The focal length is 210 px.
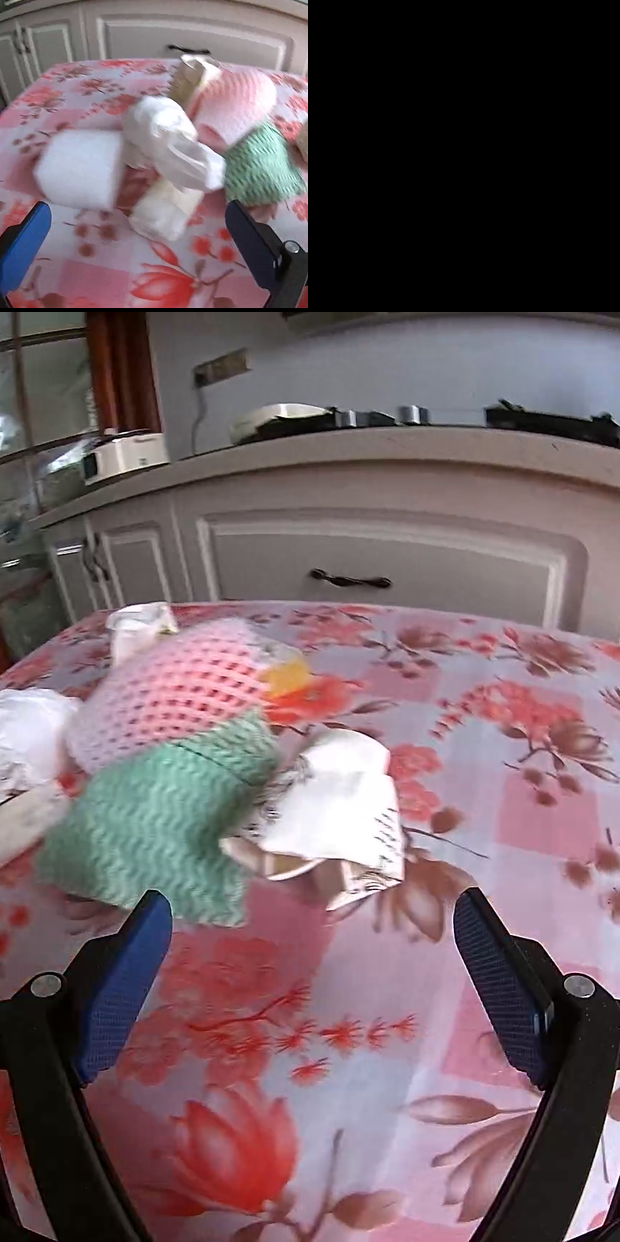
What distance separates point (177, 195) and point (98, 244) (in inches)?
3.13

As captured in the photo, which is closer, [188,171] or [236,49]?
[188,171]

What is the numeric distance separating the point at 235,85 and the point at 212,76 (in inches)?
1.22

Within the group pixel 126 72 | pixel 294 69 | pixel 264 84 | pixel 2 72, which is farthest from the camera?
pixel 2 72

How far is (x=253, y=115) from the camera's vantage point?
8.13 inches

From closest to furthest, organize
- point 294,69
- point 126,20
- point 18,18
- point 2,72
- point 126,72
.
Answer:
point 126,72, point 294,69, point 126,20, point 18,18, point 2,72

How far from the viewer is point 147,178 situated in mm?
218

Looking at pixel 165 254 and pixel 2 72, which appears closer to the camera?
pixel 165 254

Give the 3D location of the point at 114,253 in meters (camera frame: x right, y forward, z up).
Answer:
(-0.032, 0.161, -0.083)

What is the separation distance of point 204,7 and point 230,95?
16.61 inches

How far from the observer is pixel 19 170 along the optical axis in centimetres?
22.3

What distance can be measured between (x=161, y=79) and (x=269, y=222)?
312 mm

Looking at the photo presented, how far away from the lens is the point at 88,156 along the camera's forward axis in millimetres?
170

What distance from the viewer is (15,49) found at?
2.539 ft

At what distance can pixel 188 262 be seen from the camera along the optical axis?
0.155 m

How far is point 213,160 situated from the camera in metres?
0.126

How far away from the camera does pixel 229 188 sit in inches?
7.29

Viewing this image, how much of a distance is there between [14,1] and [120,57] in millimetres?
843

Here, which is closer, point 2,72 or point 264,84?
point 264,84

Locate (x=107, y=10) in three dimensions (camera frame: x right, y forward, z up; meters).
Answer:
(-0.141, 0.552, 0.456)

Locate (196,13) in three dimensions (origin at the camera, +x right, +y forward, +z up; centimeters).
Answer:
(12.5, 48.3, 38.5)

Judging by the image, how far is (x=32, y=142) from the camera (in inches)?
10.27

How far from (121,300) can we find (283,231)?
156 mm
